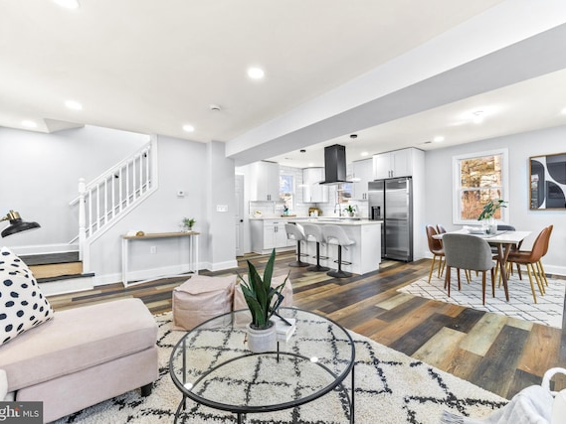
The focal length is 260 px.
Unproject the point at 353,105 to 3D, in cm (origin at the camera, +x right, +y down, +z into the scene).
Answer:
(72, -108, 262)

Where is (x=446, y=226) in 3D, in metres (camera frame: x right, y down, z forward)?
(3.58, 0.33, 5.59)

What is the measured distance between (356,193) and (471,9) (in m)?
5.39

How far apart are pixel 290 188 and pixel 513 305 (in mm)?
6006

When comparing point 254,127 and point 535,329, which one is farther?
point 254,127

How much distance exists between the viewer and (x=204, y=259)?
202 inches

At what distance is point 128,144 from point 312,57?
4.38 metres

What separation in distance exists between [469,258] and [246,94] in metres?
3.28

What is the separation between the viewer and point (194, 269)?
4894mm

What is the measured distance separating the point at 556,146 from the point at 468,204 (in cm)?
161

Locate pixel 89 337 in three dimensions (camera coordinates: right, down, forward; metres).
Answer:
(-1.05, 0.68, 1.46)

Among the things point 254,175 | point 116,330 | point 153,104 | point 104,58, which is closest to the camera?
point 116,330

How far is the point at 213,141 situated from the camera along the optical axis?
4951mm

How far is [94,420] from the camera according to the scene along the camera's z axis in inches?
57.2

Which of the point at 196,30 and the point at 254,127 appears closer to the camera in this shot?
the point at 196,30

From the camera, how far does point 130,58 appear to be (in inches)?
91.1

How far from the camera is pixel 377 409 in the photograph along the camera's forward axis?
144 centimetres

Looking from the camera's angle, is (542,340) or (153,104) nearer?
(542,340)

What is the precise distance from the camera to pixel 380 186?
5999mm

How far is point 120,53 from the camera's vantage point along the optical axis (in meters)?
2.25

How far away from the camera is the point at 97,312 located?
5.82ft

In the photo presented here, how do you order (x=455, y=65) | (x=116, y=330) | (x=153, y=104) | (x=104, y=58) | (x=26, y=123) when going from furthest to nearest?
(x=26, y=123), (x=153, y=104), (x=104, y=58), (x=455, y=65), (x=116, y=330)

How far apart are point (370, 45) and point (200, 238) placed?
4239 millimetres
